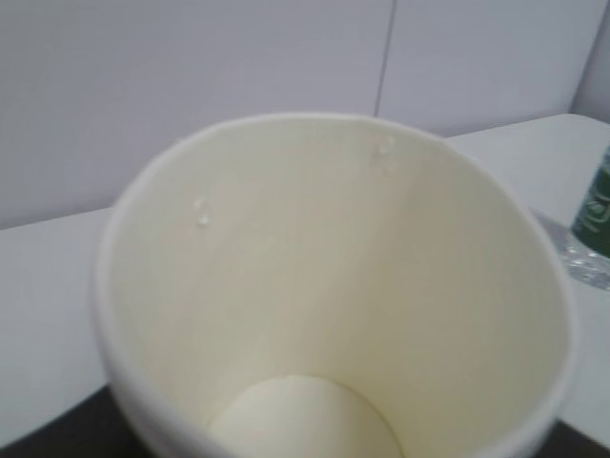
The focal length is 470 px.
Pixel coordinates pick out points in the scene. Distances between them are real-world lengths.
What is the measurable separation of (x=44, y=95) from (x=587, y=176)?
0.463m

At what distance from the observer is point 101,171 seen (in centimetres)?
33.9

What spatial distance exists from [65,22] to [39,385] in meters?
0.214

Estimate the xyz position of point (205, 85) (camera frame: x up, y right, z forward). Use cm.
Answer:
(9.7, -7.6, 35.8)

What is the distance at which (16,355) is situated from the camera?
21.9 cm

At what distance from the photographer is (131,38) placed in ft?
1.041

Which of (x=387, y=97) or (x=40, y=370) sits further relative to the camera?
(x=387, y=97)

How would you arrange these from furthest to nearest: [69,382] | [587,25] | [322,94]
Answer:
[587,25] → [322,94] → [69,382]

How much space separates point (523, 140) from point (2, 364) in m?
0.518

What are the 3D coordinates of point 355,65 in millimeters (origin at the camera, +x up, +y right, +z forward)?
(134, 45, 427)

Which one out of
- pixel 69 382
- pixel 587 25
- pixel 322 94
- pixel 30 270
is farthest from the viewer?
pixel 587 25

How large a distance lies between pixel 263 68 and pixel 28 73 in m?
0.165

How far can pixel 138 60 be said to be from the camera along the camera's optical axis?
1.068 ft

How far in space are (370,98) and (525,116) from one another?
27.9 cm

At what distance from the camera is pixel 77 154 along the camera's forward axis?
12.85 inches

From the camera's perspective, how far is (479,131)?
1.809 ft

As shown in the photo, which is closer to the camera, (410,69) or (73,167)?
(73,167)

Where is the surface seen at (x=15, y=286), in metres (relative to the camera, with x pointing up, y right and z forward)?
(-0.040, -0.160, 0.261)

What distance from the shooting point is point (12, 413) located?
0.193 m

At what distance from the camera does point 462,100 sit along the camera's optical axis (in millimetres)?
531

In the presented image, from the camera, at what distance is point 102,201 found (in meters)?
0.347

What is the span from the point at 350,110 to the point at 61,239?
0.887ft
